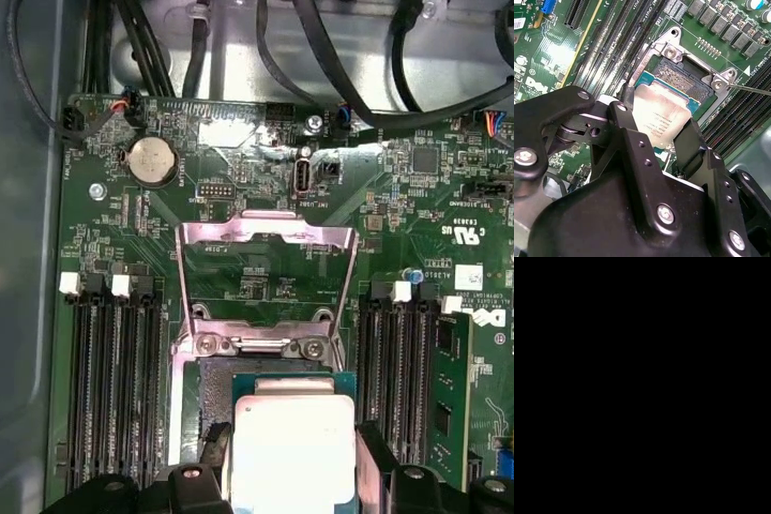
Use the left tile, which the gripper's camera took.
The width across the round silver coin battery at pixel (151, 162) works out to 2cm.
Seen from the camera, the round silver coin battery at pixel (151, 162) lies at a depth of 18cm.
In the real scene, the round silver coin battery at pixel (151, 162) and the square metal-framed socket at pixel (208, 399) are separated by 10cm, point to point.
